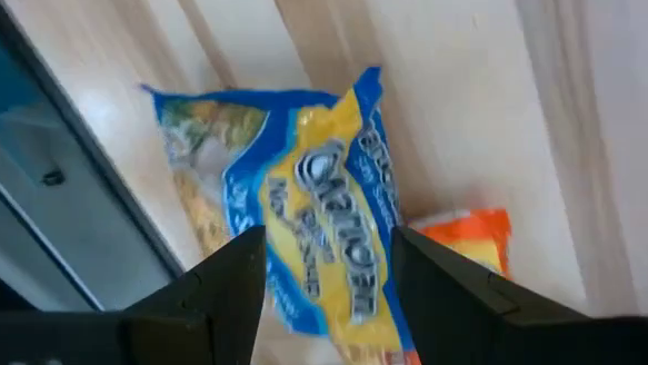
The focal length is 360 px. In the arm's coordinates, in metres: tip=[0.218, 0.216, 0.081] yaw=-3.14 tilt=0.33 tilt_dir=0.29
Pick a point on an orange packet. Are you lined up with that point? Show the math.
Orange packet: pixel (465, 239)
Spot straight below the gripper: (352, 195)
Gap right in the image ≈ 0.048 m
Gap up in the image ≈ -0.032 m
Image right, in the arm's axes = (cos(yaw), sin(yaw)) = (cos(-3.14), sin(-3.14)) = (-1.000, -0.002)
Image up, in the arm's axes = (-sin(yaw), cos(yaw)) = (0.002, -1.000)
Move = gap right × image right + gap up × image up = 0.048 × (-1.000, -0.002) + (-0.032) × (0.002, -1.000) = (-0.048, 0.032) m
New position = tip + move = (0.218, 0.216) + (-0.048, 0.032) = (0.170, 0.248) m
Distance to move = √((-0.048)² + 0.032²) = 0.058 m
Lined up (within 0.02 m)? 0.058 ≥ 0.02, so no
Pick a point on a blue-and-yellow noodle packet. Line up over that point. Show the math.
Blue-and-yellow noodle packet: pixel (315, 234)
Spot straight below the gripper: (352, 195)
Gap right in the image ≈ -0.014 m
Gap up in the image ≈ -0.019 m
Image right, in the arm's axes = (cos(yaw), sin(yaw)) = (cos(-3.14), sin(-3.14)) = (-1.000, -0.002)
Image up, in the arm's axes = (-sin(yaw), cos(yaw)) = (0.002, -1.000)
Move = gap right × image right + gap up × image up = -0.014 × (-1.000, -0.002) + (-0.019) × (0.002, -1.000) = (0.014, 0.019) m
New position = tip + move = (0.218, 0.216) + (0.014, 0.019) = (0.232, 0.235) m
Distance to move = √(0.014² + 0.019²) = 0.024 m
Lined up before the move (within 0.02 m)? 0.024 ≥ 0.02, so no
